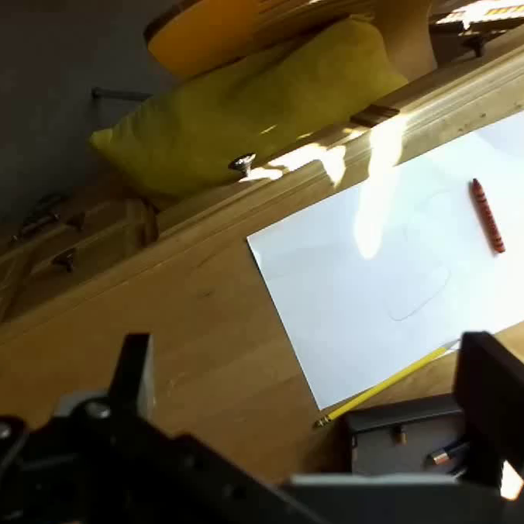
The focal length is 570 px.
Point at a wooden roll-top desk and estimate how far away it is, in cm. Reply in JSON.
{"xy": [197, 310], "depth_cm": 55.2}
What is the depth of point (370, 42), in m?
0.71
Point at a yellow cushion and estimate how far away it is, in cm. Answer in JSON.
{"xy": [243, 109], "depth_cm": 74.1}
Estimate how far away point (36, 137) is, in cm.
120.6
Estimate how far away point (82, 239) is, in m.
0.71
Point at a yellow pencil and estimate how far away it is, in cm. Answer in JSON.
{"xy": [383, 384], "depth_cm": 60.7}
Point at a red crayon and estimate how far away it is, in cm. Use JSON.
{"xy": [487, 217], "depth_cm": 55.2}
